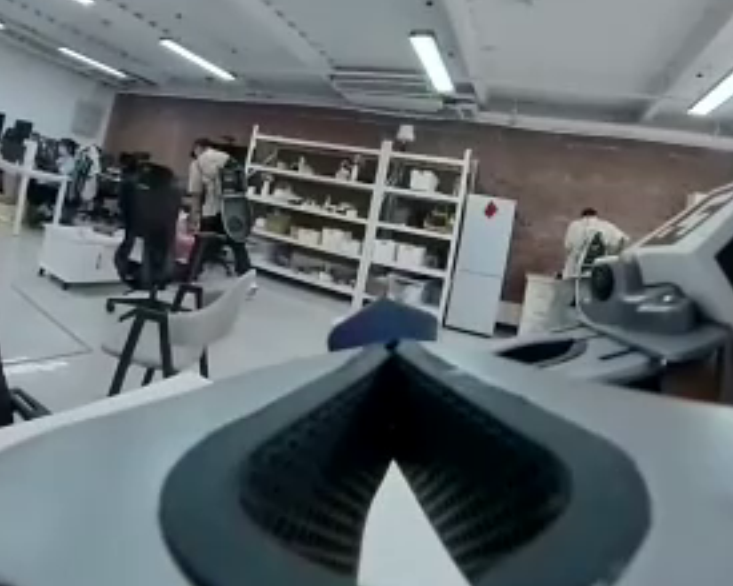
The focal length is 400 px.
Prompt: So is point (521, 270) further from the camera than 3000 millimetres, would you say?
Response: yes

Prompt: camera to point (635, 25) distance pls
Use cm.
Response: Its depth is about 230.6 centimetres.

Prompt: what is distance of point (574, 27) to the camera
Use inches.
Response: I'd estimate 102.2 inches.

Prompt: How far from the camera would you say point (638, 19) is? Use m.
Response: It's roughly 2.226 metres from the lens.

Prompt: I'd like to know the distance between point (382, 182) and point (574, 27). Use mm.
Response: The distance is about 2799 millimetres.

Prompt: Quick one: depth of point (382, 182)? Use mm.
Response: Somewhere near 4762 millimetres.

